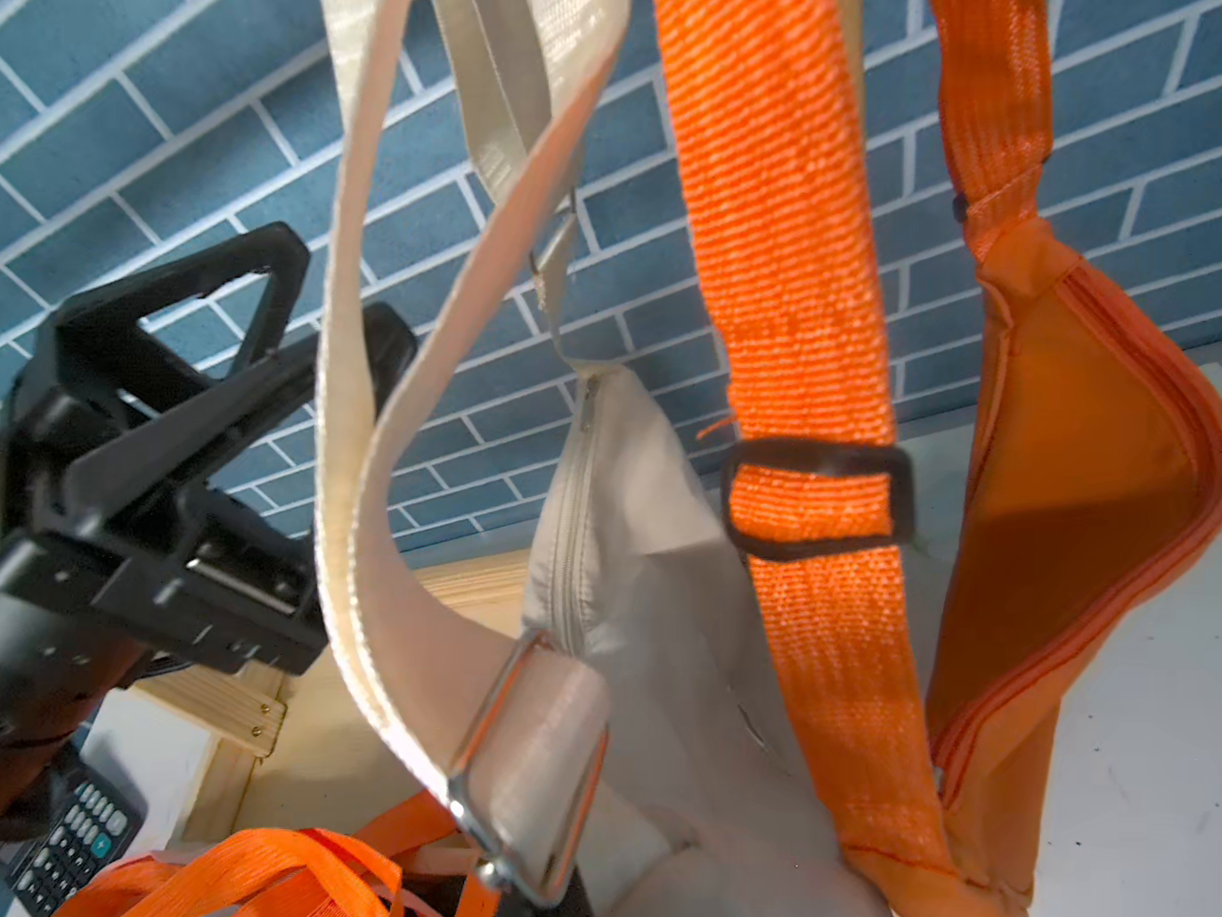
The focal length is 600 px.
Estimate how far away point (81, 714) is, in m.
0.174
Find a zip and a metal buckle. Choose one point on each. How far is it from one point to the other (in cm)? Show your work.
Zip: pixel (1182, 403), depth ≈ 21.4 cm
Metal buckle: pixel (796, 455), depth ≈ 9.6 cm
Difference across the image ≈ 19.3 cm
Depth difference = 21.4 − 9.6 = 11.8 cm
Straight-line distance = √(difference across the image² + depth difference²) = √(19.3² + 11.8²) = 22.6 cm
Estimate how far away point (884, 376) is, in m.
0.086
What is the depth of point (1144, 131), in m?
0.337
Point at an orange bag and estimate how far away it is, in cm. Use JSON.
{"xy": [790, 233], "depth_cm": 8.1}
